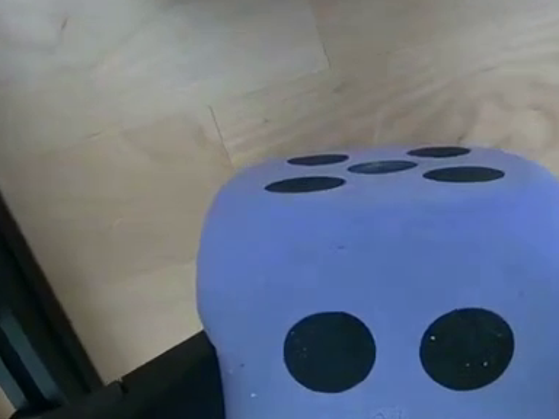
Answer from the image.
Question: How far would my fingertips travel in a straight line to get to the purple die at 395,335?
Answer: 31 mm.

